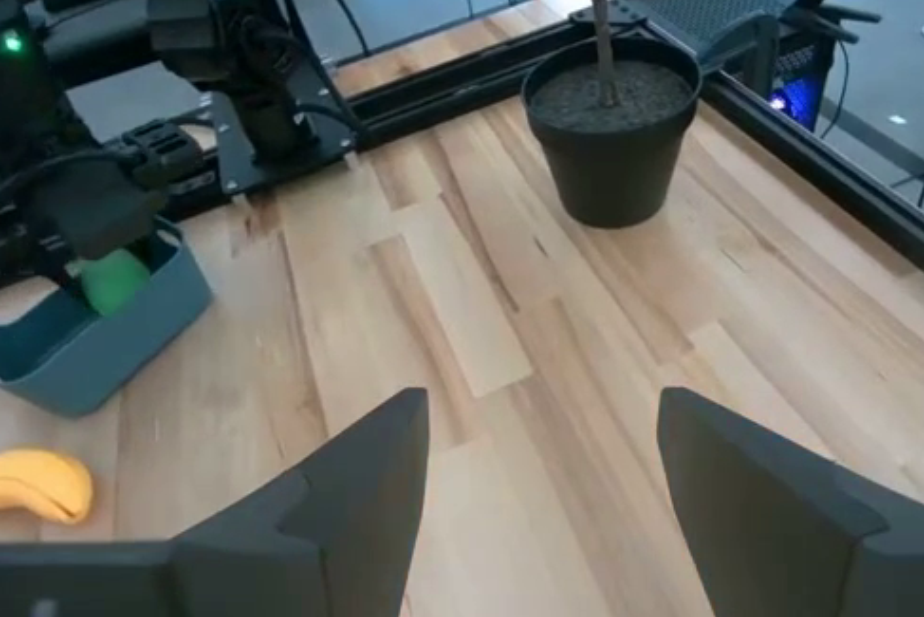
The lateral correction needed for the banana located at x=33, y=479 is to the left.
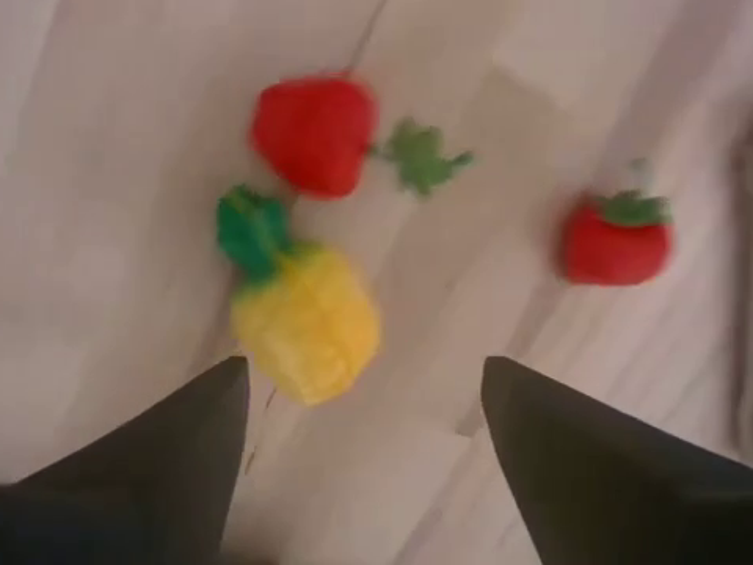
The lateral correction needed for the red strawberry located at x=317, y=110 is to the left.
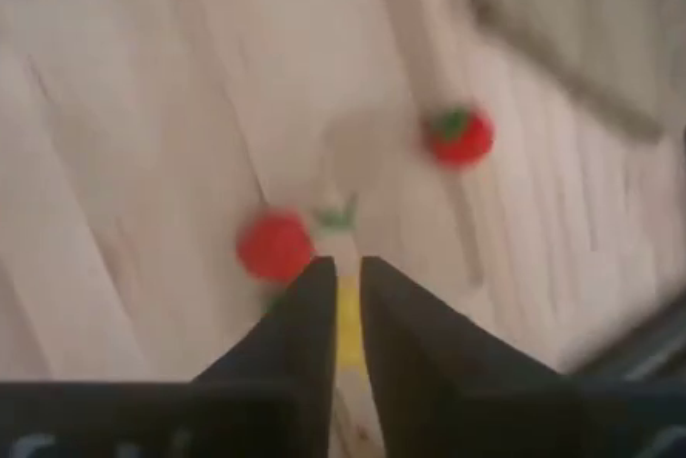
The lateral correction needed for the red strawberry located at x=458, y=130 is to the right.
